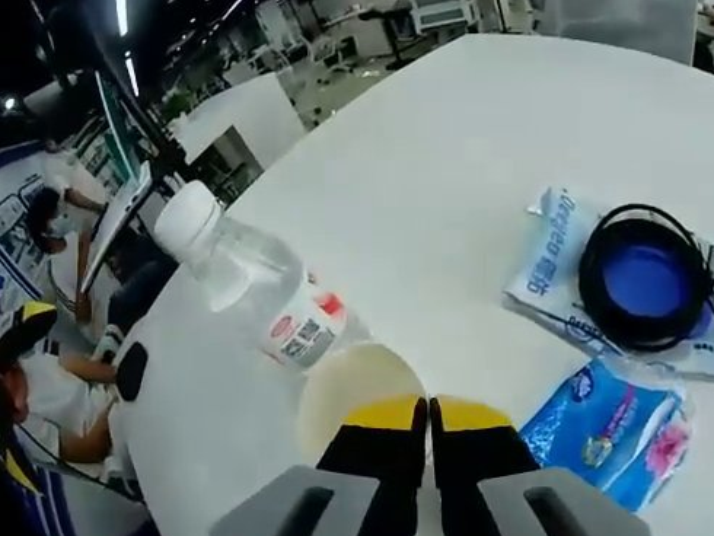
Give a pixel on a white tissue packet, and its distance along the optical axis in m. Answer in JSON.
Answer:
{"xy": [555, 241], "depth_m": 0.201}

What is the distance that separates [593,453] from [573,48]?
77.1 centimetres

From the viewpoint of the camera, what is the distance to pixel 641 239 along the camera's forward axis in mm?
163

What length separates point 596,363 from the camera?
14.3 cm

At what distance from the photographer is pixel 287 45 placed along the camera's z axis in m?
4.110

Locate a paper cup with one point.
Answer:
(348, 396)

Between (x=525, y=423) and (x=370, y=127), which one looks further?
(x=370, y=127)

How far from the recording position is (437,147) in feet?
1.218

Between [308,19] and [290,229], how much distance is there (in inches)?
205.02

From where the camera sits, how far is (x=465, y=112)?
39.9cm

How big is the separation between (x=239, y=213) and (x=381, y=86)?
410 mm

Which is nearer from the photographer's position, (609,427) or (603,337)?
(609,427)

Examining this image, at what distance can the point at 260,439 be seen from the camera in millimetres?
246

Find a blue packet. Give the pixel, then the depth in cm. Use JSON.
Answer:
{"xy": [605, 428], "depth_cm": 10.9}

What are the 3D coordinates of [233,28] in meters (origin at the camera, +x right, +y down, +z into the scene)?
(-2.366, -3.939, 3.757)

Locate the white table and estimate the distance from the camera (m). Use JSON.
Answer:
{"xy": [512, 108], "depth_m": 0.363}

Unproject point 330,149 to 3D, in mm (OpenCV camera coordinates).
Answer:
(-51, -200, 497)

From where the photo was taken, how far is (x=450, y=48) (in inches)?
25.12

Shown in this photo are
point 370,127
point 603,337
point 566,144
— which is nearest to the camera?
point 603,337

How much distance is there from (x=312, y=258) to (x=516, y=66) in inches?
20.82

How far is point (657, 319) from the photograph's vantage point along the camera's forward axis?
0.128 meters

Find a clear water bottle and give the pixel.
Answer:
(258,286)
